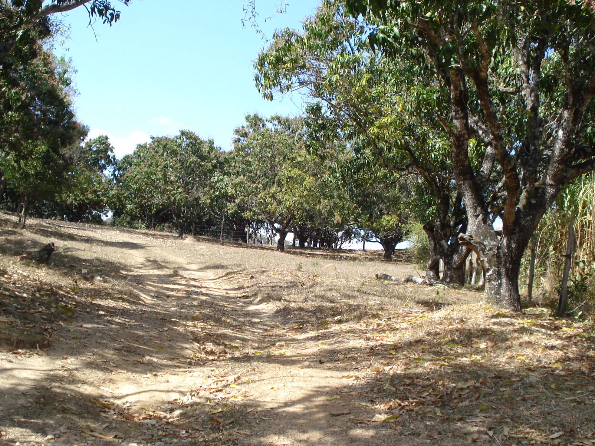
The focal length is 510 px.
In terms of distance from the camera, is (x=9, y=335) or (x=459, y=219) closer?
(x=9, y=335)

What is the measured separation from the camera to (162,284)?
1233 centimetres

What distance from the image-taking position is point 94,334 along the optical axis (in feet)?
21.9

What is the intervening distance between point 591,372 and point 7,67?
425 inches

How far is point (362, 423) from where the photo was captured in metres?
4.56

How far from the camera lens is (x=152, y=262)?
1647 centimetres

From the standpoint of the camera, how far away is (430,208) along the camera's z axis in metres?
15.6

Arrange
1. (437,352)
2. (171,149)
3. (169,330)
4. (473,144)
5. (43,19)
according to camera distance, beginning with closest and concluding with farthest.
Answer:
(437,352)
(169,330)
(43,19)
(473,144)
(171,149)

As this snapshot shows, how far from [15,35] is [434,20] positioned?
7.15 meters

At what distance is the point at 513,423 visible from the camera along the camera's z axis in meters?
4.28

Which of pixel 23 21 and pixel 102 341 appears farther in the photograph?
pixel 23 21

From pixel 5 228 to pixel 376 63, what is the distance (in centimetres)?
1288

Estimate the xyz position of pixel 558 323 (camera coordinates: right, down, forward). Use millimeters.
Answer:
(3855, 1482, 7743)

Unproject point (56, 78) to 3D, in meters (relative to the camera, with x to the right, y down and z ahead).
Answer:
(-8.84, -5.30, 18.12)

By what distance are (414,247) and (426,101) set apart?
535 inches

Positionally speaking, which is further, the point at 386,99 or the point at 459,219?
the point at 459,219

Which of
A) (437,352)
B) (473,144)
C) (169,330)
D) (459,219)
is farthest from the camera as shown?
(459,219)

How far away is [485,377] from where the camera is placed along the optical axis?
5.44 m

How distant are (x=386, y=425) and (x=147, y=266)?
12122 millimetres

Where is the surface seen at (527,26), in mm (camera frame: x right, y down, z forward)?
(3833, -3282, 8695)

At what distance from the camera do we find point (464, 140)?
345 inches

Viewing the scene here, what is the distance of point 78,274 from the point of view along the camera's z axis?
10.4 meters

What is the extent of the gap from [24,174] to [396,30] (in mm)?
15075
